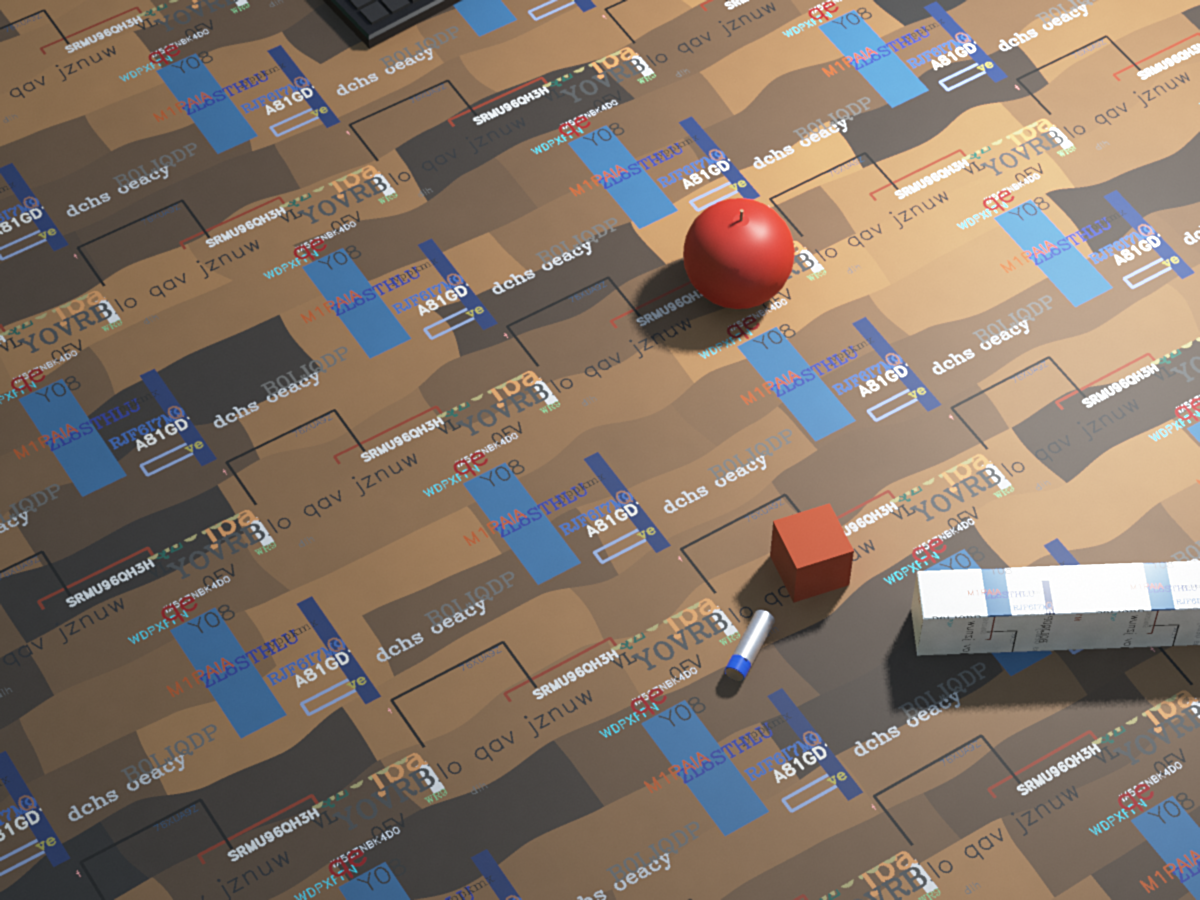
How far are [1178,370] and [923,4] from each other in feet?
1.270

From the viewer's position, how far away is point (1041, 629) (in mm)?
2067

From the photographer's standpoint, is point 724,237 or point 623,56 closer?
point 724,237

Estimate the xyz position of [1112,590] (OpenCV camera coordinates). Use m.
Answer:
(0.333, 0.091, 2.063)

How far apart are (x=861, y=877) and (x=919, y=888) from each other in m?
0.037

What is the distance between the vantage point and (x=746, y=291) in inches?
87.11

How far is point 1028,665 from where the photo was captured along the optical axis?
2082 millimetres

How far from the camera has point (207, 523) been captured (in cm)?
214.2

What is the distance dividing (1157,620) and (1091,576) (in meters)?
0.051

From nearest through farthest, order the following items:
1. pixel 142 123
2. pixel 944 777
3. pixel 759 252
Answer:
1. pixel 944 777
2. pixel 759 252
3. pixel 142 123

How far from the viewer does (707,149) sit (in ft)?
7.694

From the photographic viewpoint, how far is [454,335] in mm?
2239

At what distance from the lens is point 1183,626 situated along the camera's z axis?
6.799 ft

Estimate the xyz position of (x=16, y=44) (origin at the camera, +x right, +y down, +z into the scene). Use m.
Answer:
(-0.442, -0.307, 2.401)

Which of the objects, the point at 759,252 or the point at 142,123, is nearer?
the point at 759,252

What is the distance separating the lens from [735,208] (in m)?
2.218

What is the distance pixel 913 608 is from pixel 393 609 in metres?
0.344
